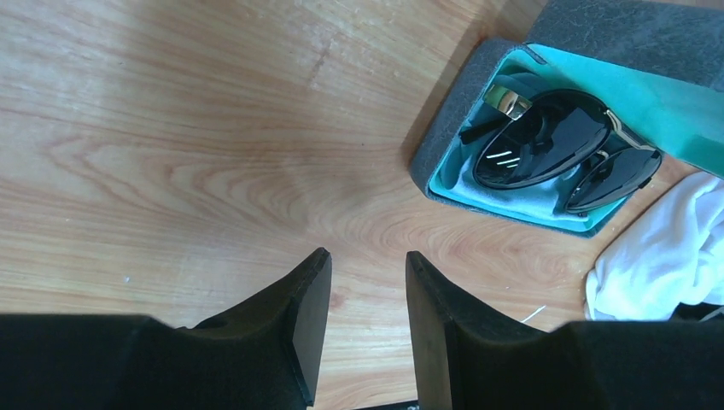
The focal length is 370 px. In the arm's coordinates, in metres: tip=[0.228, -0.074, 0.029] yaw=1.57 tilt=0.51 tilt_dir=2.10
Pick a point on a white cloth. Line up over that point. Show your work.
White cloth: pixel (656, 271)
Going straight down, the gripper lands at: (345, 221)
Offset right in the image ~ 0.230 m
Offset up in the image ~ -0.091 m
Image right, in the arm's axes = (cos(yaw), sin(yaw)) = (cos(1.57), sin(1.57)) = (0.001, 1.000)
Image up, in the arm's axes = (-sin(yaw), cos(yaw)) = (-1.000, 0.001)
Move = offset right * image right + offset up * image up = 0.230 * (0.001, 1.000) + (-0.091) * (-1.000, 0.001) = (0.091, 0.230) m
New position = tip + move = (0.228, -0.074) + (0.091, 0.230) = (0.319, 0.156) m
Length of the move = sqrt(0.091**2 + 0.230**2) = 0.247 m
Lined up to begin with (within 0.02 m)? 0.247 >= 0.02, so no
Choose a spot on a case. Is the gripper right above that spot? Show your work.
Case: pixel (634, 51)
Going straight down, the gripper lands at: (345, 221)
Offset right in the image ~ 0.058 m
Offset up in the image ~ 0.081 m
Image right, in the arm's axes = (cos(yaw), sin(yaw)) = (cos(1.57), sin(1.57)) = (0.001, 1.000)
Image up, in the arm's axes = (-sin(yaw), cos(yaw)) = (-1.000, 0.001)
Move = offset right * image right + offset up * image up = 0.058 * (0.001, 1.000) + 0.081 * (-1.000, 0.001) = (-0.081, 0.058) m
New position = tip + move = (0.228, -0.074) + (-0.081, 0.058) = (0.147, -0.016) m
Length of the move = sqrt((-0.081)**2 + 0.058**2) = 0.100 m
Lined up (within 0.02 m)? 0.100 >= 0.02, so no
